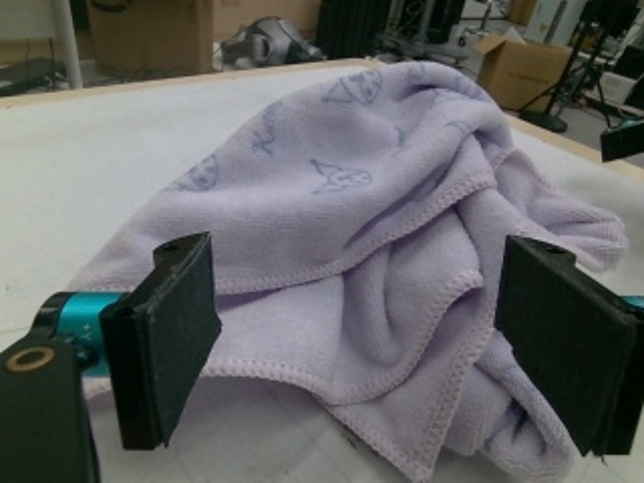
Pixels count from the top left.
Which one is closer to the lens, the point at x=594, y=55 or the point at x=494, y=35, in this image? point at x=594, y=55
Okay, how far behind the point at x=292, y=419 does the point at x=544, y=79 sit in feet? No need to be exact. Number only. 8
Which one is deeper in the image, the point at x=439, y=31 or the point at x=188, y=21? point at x=439, y=31
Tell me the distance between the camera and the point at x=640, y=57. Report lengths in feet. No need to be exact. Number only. 9
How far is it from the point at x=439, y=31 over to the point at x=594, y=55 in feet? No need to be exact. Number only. 5
